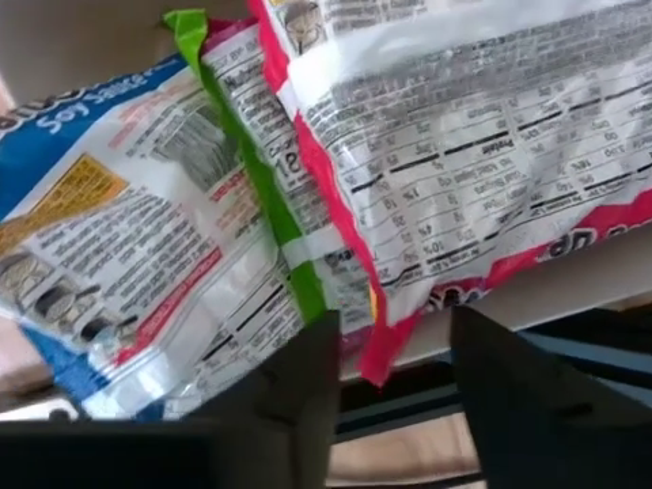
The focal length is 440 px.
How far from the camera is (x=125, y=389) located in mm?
109

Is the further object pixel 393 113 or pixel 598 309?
pixel 598 309

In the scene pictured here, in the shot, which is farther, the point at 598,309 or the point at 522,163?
the point at 598,309

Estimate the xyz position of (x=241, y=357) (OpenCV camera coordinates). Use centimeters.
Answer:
(-2.3, 3.1, 12.2)

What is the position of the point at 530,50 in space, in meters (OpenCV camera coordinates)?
(0.052, -0.049, 0.108)

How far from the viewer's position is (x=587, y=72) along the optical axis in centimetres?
11.3

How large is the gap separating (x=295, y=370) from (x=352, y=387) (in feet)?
0.525

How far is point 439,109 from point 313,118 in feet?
0.106

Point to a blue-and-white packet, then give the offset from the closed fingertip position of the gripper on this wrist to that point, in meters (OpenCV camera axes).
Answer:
[68, 258], offset (-0.078, -0.017, -0.003)

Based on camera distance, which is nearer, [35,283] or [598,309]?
[35,283]

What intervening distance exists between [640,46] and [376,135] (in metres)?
0.076

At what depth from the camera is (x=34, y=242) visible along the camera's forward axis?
106 millimetres

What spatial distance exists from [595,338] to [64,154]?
157 millimetres

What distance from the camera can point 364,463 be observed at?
0.850 ft

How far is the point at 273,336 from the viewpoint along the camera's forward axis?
0.413ft

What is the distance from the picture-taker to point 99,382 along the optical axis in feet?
0.354

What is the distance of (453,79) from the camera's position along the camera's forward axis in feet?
0.355

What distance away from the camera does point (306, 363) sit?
2.99 inches

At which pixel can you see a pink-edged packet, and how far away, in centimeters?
(503, 122), 11.3 centimeters
